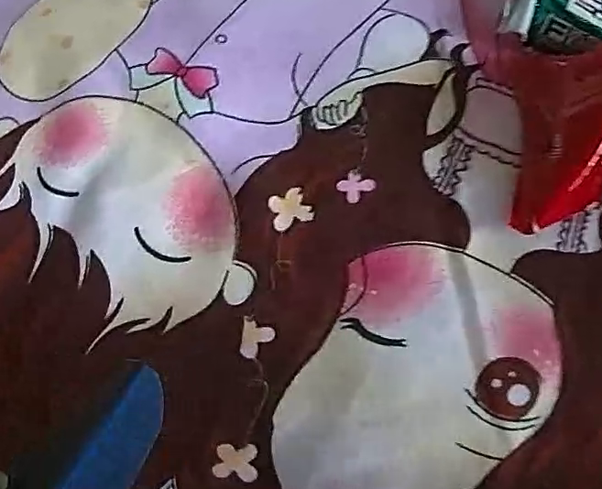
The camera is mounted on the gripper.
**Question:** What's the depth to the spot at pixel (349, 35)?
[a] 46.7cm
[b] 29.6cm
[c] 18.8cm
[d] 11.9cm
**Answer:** [c]

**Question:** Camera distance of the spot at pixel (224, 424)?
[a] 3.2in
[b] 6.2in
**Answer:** [b]

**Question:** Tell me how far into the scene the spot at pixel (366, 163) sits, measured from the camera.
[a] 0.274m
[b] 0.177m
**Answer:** [b]

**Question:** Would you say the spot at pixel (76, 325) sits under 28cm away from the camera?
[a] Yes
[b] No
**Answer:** [a]

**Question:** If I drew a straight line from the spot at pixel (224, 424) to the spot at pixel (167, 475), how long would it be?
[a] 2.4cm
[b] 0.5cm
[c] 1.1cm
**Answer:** [a]

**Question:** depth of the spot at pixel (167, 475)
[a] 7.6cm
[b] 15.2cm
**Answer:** [b]

